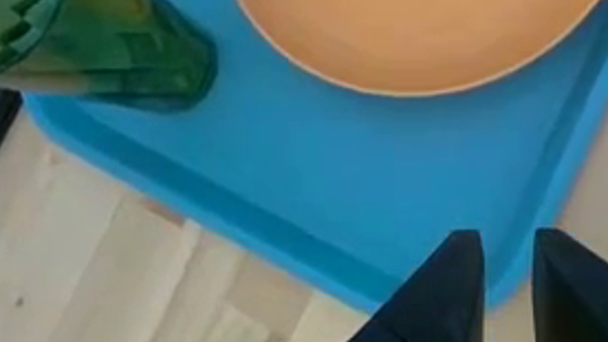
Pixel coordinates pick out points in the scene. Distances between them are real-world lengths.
How far off is the spot at (x=78, y=193) from the spot at (x=591, y=155)? Answer in a sentence. -> The vector from the spot at (x=591, y=155) to the spot at (x=78, y=193) has a length of 323 millimeters.
How far from the camera would you say the spot at (x=309, y=3) is? Answer in a sentence. -> The distance from the camera to the spot at (x=309, y=3) is 434 millimeters.
Length of the straight line joining the spot at (x=291, y=305) and the spot at (x=443, y=182)? Answer in a sentence. -> The spot at (x=443, y=182) lies at a distance from the spot at (x=291, y=305) of about 116 millimeters.
how far apart the spot at (x=106, y=38) and the spot at (x=309, y=3)
Answer in a sentence. -> Between the spot at (x=106, y=38) and the spot at (x=309, y=3), the distance is 131 millimeters.
